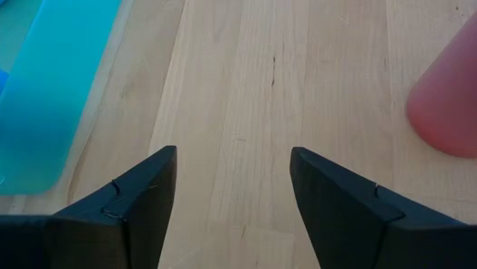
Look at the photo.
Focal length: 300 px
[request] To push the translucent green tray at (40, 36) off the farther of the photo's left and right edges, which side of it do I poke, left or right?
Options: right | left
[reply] left
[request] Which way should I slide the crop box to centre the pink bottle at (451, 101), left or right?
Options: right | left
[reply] right
